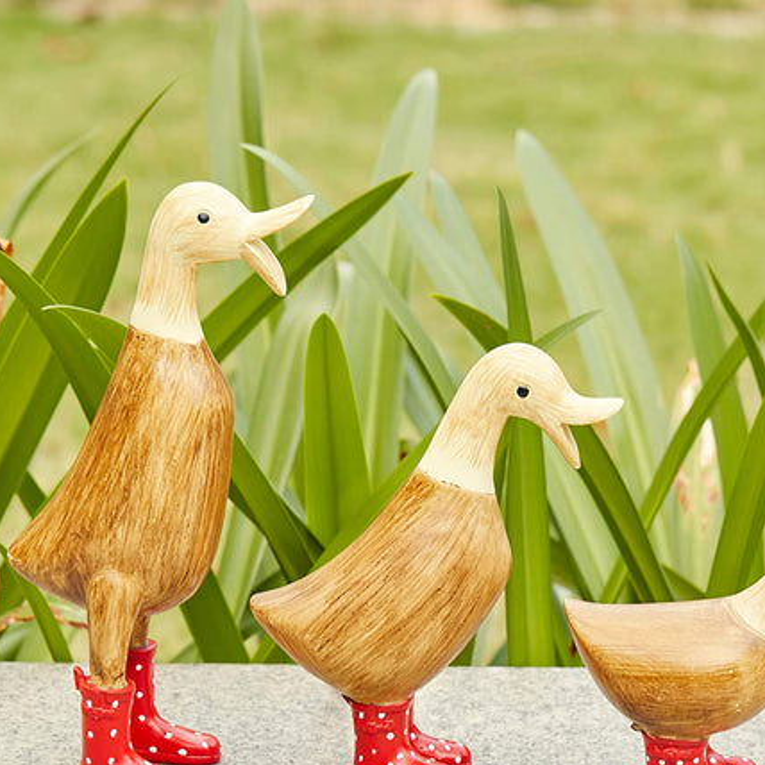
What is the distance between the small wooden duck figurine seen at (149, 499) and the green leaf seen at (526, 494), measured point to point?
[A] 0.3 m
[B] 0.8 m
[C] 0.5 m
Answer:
A
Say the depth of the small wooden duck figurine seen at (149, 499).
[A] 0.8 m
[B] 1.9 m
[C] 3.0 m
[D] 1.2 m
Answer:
D
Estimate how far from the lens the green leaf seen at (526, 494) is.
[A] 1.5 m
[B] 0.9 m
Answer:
A
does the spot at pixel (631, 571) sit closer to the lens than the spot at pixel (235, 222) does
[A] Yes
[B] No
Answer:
B
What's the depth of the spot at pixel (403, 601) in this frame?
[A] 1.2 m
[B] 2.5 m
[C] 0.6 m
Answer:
A
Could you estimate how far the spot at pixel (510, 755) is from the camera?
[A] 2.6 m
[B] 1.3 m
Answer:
B
